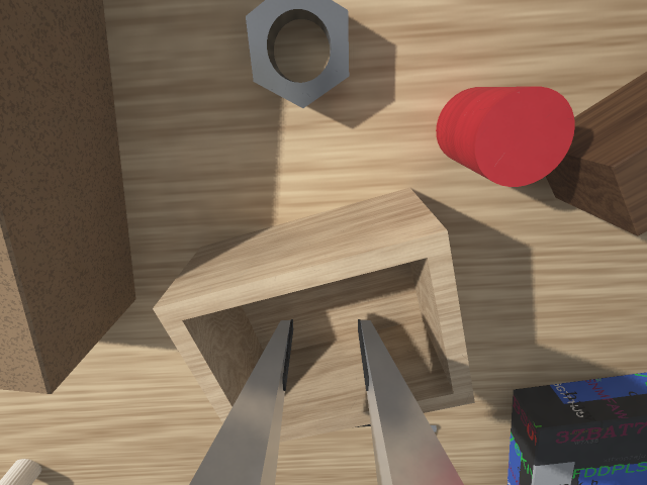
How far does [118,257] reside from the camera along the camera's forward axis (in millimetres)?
148

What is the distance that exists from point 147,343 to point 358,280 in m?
0.118

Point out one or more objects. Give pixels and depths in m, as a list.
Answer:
- nut [267,33]: 0.108 m
- cylinder [506,132]: 0.100 m
- tray [326,310]: 0.169 m
- box [580,432]: 0.172 m
- cap [21,473]: 0.214 m

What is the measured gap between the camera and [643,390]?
0.180 meters

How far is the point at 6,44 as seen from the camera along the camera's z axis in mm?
84

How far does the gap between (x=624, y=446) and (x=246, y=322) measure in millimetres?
206

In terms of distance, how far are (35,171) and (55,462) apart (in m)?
0.227

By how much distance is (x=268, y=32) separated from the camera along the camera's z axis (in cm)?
10.8

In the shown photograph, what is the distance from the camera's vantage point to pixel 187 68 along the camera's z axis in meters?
0.127

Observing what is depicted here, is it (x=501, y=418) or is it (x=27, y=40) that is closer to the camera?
(x=27, y=40)

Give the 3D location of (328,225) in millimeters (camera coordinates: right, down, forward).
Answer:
(2, -7, 134)

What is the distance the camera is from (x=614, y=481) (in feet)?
0.619

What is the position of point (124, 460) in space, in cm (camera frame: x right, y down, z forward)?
(-13.0, 14.3, 22.2)

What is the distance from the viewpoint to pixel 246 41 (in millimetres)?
123

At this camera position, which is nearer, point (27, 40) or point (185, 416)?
point (27, 40)

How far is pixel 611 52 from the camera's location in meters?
0.125

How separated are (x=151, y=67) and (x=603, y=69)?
0.169 m

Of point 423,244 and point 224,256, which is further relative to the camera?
point 224,256
